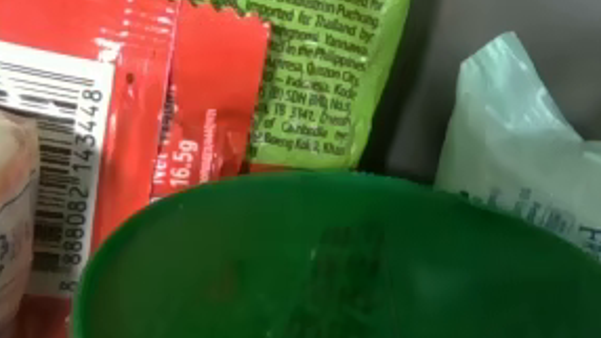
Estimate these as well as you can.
**Question:** How much distance lies between the surface at [593, 322] and the surface at [599, 93], point to point?
**Answer:** 5.5 centimeters

**Question:** How far back from the lens is the surface at [312, 80]?
**Answer:** 10.1 centimeters

**Question:** I need the actual distance from the surface at [76, 156] to the surface at [539, 269], not the on-screen one.
**Answer:** 6.1 centimeters

**Question:** Estimate, in the real 3D scene, the distance from the surface at [312, 80] to the surface at [276, 9].
**Answer:** 1.1 centimeters

**Question:** Compared with the surface at [599, 93], is the surface at [539, 269] farther from the camera? Answer yes or no.
**Answer:** No

**Question:** Work out which of the surface at [341, 150] and the surface at [593, 322] is closer to the camera.
**Answer:** The surface at [593, 322]

**Question:** Work out how far the surface at [76, 156] is from the camera's viewpoint.
**Answer:** 9.3 centimeters

